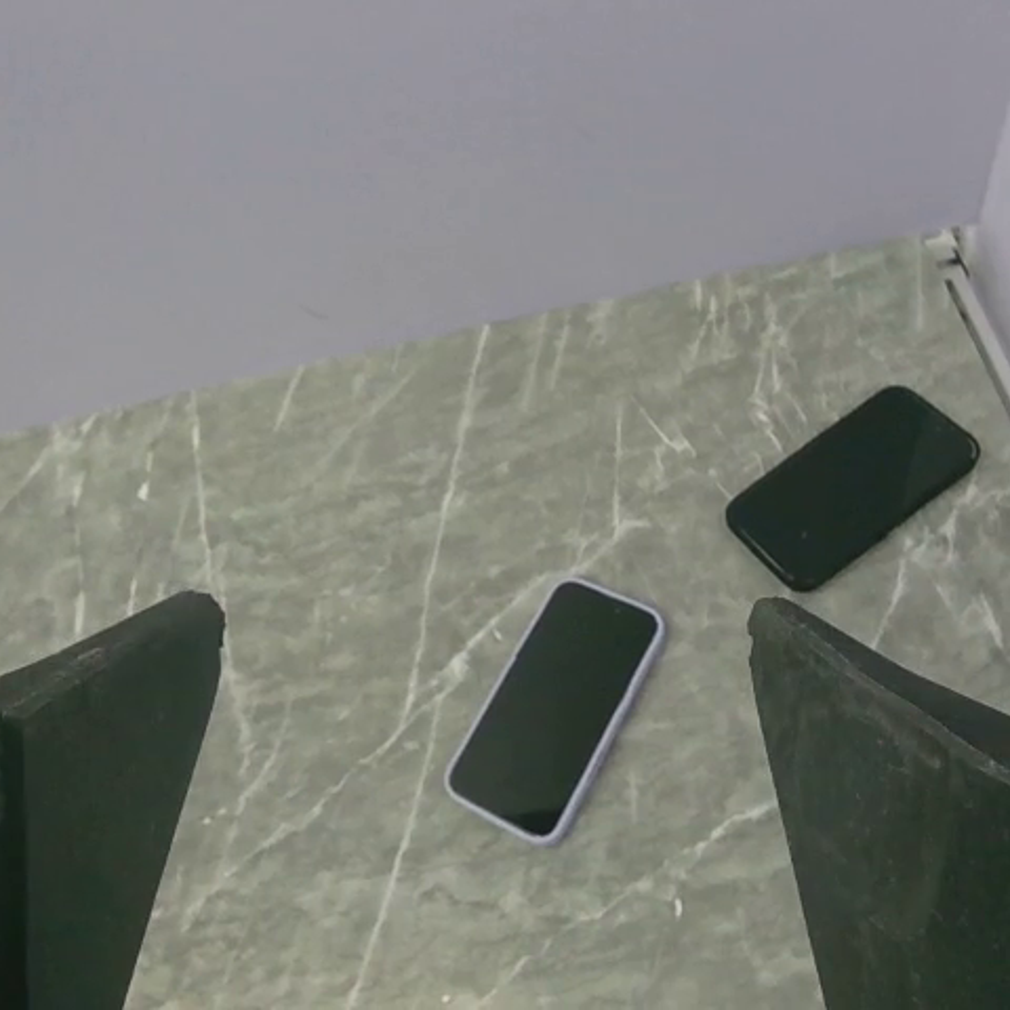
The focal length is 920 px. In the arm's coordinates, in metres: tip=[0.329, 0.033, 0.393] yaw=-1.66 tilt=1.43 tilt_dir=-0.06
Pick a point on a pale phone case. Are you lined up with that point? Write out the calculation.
Pale phone case: pixel (636, 682)
Going straight down, the gripper lands at: (668, 925)
Gap right in the image ≈ -0.006 m
Gap up in the image ≈ 0.128 m
Image right, in the arm's axes = (cos(yaw), sin(yaw)) = (cos(-1.66), sin(-1.66)) = (-0.089, -0.996)
Image up, in the arm's axes = (-sin(yaw), cos(yaw)) = (0.996, -0.089)
Move = gap right · image right + gap up · image up = -0.006 · (-0.089, -0.996) + 0.128 · (0.996, -0.089) = (0.128, -0.005) m
New position = tip + move = (0.329, 0.033) + (0.128, -0.005) = (0.457, 0.028) m
Length of the move = √(0.128² + (-0.005)²) = 0.128 m
Lined up (within 0.02 m)? 0.128 ≥ 0.02, so no
